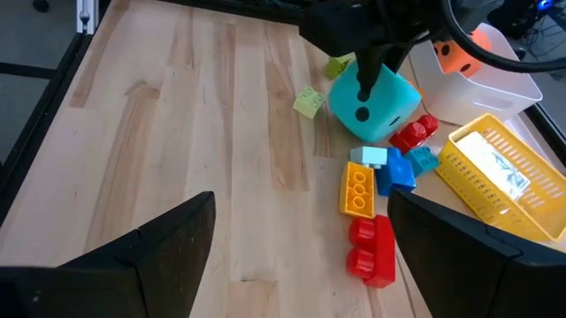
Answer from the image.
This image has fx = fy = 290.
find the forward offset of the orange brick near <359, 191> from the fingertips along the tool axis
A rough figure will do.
8 inches

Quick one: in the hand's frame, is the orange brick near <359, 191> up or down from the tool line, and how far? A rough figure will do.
down: 4 inches

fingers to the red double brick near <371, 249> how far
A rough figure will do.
8 inches

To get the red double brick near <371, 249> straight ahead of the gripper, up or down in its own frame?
down

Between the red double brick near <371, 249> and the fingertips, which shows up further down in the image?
the red double brick near <371, 249>

